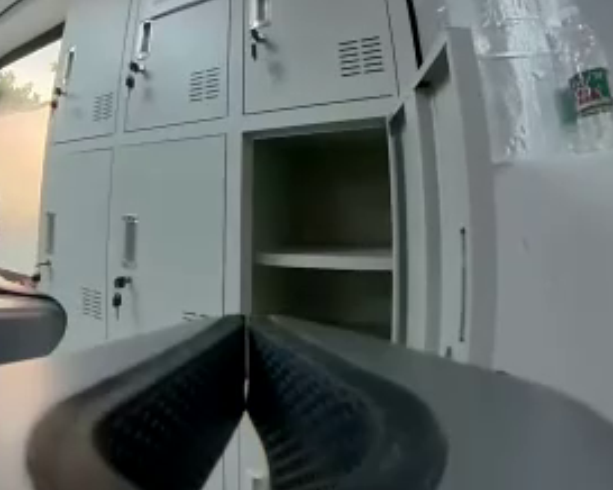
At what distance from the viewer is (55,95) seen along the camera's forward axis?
661mm

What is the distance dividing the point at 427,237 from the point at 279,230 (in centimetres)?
48.7

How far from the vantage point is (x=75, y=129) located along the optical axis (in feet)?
2.146

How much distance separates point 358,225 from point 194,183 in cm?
45.7

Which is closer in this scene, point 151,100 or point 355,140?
point 151,100

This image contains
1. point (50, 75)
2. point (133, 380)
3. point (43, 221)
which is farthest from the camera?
point (50, 75)

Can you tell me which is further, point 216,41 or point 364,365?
point 216,41

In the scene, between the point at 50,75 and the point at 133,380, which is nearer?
the point at 133,380

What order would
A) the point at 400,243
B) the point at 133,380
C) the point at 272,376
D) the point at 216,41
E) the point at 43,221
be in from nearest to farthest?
the point at 133,380 < the point at 272,376 < the point at 400,243 < the point at 216,41 < the point at 43,221

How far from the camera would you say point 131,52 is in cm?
59.2

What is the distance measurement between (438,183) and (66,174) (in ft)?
2.549

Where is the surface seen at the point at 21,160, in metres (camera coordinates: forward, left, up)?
(1.741, 1.881, 0.445)

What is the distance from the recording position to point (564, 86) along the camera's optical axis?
432 mm

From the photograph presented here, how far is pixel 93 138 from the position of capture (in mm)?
636

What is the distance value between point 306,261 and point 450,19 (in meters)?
0.470

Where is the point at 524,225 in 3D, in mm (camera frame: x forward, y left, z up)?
(393, -264, 11)

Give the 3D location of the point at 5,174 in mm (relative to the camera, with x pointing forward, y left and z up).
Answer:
(1807, 2091, 361)

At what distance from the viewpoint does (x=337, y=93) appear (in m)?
0.480

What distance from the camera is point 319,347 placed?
98 mm

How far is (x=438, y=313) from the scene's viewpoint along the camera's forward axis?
0.343 m

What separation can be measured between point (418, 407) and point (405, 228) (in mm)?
423

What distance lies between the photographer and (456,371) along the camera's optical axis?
85 mm

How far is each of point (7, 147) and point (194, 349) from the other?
2.752m
